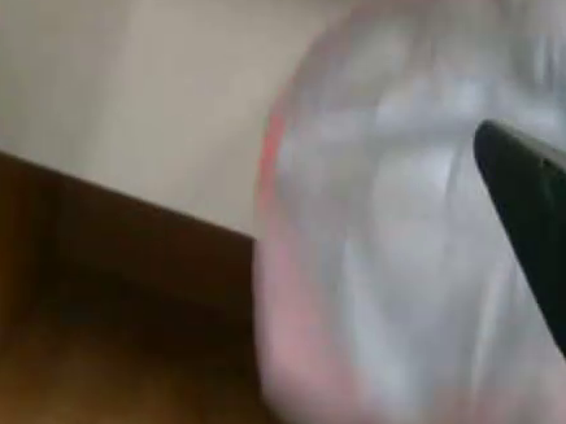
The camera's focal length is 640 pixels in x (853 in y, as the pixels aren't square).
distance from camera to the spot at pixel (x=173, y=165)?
Approx. 41.6 centimetres
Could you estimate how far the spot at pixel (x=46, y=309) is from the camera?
Approx. 66.4 centimetres
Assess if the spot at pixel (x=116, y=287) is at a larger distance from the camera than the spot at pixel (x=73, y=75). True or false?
True
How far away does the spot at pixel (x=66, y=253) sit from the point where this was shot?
Approx. 74.8 centimetres
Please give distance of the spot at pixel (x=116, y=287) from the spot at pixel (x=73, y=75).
Approx. 37.4 centimetres
